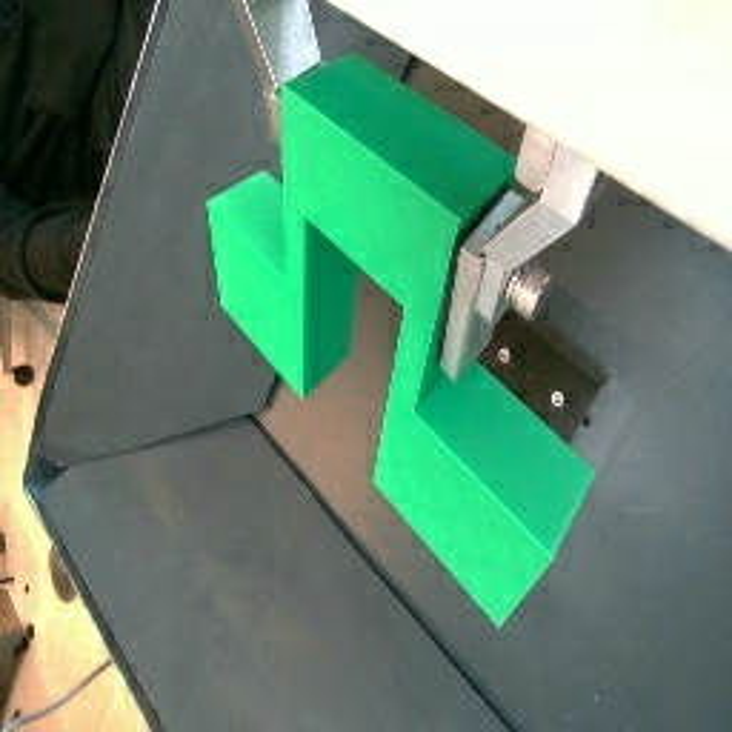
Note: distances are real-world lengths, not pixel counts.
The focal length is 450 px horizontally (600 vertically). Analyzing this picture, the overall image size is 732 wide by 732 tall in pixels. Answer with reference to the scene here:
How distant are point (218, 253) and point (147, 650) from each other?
334 mm

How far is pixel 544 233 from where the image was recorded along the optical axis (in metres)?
0.10

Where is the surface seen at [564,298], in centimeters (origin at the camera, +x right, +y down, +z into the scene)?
(17.3, -4.2, 37.1)

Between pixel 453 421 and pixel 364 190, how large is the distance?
6.0cm

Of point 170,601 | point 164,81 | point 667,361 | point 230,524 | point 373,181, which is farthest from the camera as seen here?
point 230,524

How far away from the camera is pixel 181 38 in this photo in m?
0.39

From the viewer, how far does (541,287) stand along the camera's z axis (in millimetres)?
102

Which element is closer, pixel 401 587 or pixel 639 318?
pixel 639 318

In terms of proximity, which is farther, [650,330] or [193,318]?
[193,318]

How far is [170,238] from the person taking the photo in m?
0.43

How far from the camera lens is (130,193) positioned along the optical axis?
41.0 centimetres

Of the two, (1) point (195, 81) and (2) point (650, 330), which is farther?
(1) point (195, 81)

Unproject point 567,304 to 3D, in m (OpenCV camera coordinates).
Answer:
(0.175, -0.038, 0.370)

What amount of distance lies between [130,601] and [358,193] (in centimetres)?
41.8

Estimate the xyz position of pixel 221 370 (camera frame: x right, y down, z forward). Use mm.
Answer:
(-147, 4, 481)

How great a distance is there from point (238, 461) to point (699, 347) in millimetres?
426

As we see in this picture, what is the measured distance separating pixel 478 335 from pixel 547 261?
293 mm

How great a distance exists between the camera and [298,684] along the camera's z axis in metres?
0.39

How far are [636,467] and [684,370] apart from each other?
6.5 centimetres

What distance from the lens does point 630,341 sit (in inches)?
13.76

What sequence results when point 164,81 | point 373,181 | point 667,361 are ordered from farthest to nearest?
point 164,81 > point 667,361 > point 373,181

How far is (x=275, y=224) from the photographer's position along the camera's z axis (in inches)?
7.09

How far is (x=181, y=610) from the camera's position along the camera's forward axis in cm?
41.5
